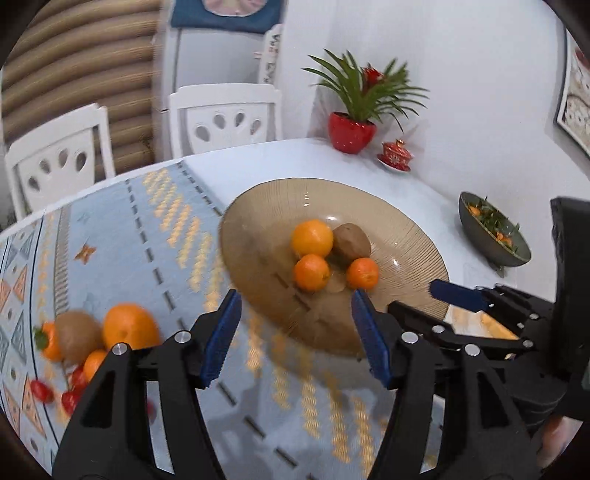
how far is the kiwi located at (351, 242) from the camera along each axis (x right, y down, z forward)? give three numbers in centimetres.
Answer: [7.2, 0.7, 28.7]
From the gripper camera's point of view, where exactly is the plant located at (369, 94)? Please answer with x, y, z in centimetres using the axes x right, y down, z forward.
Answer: [21.1, -40.1, 52.6]
